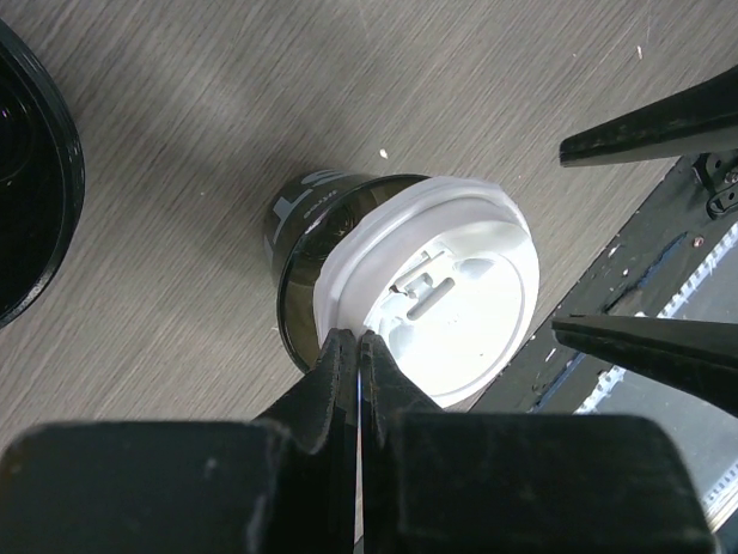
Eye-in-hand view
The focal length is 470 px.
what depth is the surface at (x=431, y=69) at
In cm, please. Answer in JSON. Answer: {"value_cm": 24.8}
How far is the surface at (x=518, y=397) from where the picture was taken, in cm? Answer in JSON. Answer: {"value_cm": 37.9}
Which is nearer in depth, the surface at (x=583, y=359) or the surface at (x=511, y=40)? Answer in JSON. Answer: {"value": "surface at (x=511, y=40)"}
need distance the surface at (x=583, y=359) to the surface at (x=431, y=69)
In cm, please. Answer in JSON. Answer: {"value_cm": 27.1}
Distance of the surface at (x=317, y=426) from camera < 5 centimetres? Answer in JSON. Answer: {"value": false}
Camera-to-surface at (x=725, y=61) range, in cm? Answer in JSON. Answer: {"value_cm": 33.2}
